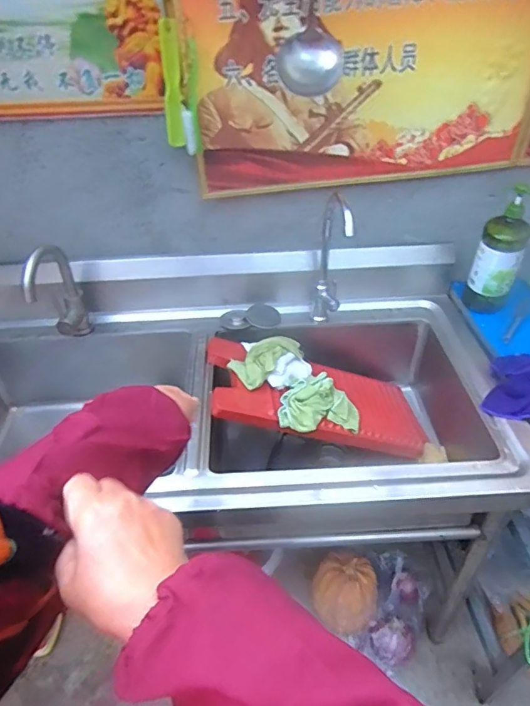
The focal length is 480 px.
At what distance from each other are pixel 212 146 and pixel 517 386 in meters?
0.735

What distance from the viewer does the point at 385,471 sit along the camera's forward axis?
30.44 inches

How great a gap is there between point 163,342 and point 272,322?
0.875 ft

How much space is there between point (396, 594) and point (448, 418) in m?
0.499

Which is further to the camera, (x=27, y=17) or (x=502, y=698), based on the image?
(x=502, y=698)

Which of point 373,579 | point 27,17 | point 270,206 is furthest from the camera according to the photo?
point 373,579

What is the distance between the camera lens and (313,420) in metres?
0.925

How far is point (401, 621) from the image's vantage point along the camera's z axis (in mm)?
1191

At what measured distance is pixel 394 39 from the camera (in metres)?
0.859

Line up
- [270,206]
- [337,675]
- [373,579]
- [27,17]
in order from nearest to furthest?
[337,675]
[27,17]
[270,206]
[373,579]

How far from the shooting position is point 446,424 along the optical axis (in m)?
1.115

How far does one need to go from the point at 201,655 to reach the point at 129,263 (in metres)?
0.973

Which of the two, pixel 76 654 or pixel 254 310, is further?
pixel 76 654

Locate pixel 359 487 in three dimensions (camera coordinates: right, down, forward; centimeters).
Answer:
(15.0, 21.3, 75.4)

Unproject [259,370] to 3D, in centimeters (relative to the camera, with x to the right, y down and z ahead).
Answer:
(-1.1, 3.4, 94.4)

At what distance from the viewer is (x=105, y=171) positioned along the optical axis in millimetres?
992

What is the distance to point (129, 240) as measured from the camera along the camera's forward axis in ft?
3.566

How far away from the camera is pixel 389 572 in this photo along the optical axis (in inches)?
50.35

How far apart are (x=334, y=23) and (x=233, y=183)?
13.15 inches

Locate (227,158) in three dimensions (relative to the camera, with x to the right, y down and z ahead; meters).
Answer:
(-0.075, -0.393, 0.962)

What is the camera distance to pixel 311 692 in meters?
0.236

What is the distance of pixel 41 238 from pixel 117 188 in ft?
0.711
